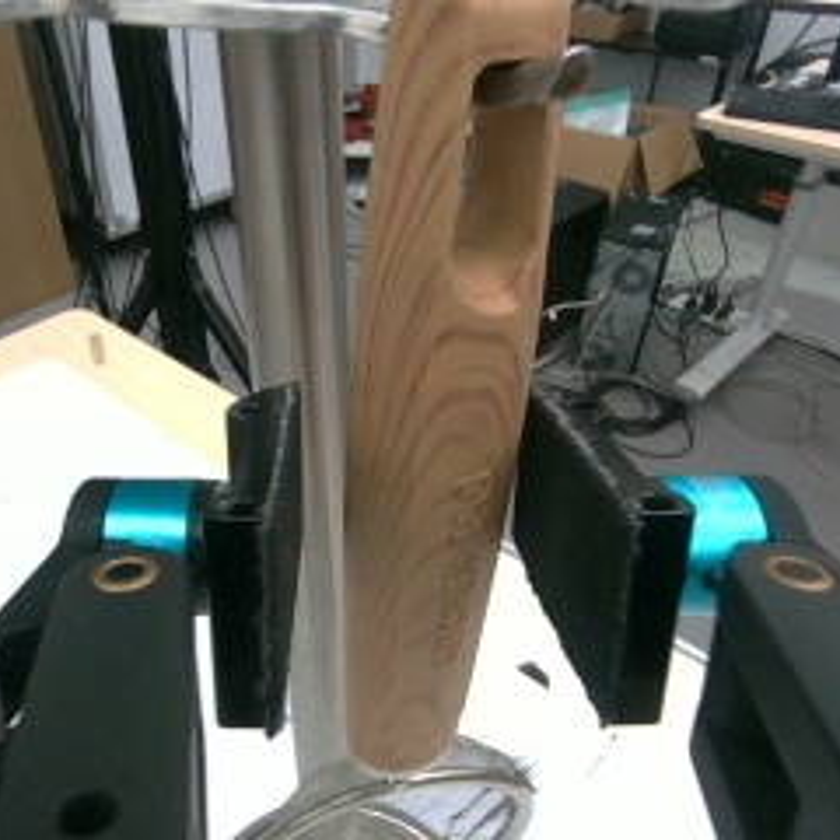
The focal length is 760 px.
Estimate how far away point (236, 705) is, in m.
0.08
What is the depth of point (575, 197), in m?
1.75
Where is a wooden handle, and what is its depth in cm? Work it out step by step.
Position in the image: (421, 421)
Edge pixels: (356, 375), (527, 391)
Apparent span = √((527 − 356)² + (391 − 375)²) = 172 px
Physical span ≈ 2.0 cm
Distance = focal length × physical span / apparent span = 760 × 2.0 / 172 = 8.8 cm
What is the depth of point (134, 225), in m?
2.05
